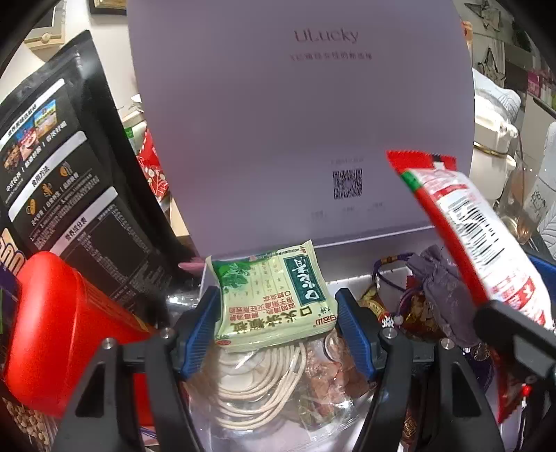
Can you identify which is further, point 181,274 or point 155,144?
point 181,274

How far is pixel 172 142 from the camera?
0.346ft

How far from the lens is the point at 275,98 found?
0.094 m

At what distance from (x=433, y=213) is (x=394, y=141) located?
62 millimetres

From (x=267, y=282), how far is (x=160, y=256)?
11.0 centimetres

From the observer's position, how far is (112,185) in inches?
4.55

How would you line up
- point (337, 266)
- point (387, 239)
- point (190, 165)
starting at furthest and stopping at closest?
point (337, 266), point (387, 239), point (190, 165)

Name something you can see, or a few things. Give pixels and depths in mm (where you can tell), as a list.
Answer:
- green sachet (274, 298): 114 mm
- cord coil (257, 386)
- open lavender box (364, 239): 146 mm

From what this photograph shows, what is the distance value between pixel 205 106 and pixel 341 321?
136 mm

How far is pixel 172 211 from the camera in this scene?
0.612 ft

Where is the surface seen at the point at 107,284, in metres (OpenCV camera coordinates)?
(-0.134, 0.039, 0.126)

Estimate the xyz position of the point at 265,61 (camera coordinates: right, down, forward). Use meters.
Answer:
(-0.006, -0.088, 0.082)

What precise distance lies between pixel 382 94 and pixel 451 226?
8.1 cm

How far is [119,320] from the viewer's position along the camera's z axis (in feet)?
0.315

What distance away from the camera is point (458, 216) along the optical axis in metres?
0.056

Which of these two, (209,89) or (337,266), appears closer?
(209,89)

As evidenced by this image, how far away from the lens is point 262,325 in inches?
4.10

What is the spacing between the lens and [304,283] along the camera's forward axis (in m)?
0.120
